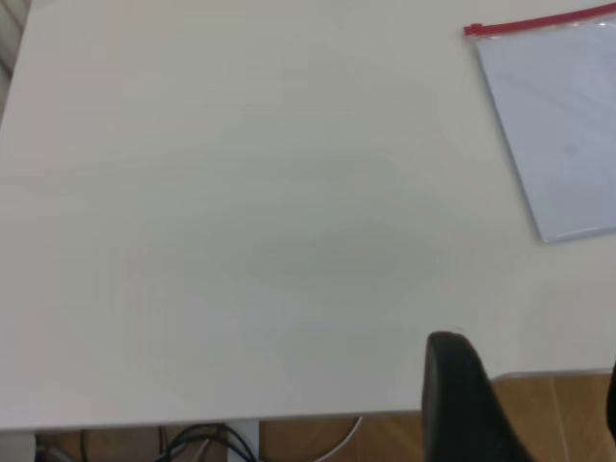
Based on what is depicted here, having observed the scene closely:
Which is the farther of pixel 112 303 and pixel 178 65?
pixel 178 65

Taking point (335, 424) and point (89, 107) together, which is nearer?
point (89, 107)

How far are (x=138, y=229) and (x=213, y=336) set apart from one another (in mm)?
122

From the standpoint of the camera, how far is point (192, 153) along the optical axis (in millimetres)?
555

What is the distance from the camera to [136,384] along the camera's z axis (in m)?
0.467

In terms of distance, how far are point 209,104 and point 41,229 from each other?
191 millimetres

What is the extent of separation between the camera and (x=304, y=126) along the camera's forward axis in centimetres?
56.0

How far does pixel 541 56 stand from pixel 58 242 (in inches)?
18.84

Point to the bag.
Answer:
[569, 126]

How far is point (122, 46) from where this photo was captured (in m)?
0.614

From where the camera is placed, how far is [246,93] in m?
0.580

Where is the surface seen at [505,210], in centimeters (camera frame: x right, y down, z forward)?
(16.9, -1.7, 51.0)

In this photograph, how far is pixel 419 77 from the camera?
1.885 feet

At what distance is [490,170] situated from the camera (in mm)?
527

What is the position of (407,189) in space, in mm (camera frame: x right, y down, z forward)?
(88, -37, 525)

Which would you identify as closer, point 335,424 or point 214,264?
point 214,264

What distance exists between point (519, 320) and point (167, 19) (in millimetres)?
455

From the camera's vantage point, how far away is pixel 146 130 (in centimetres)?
56.9
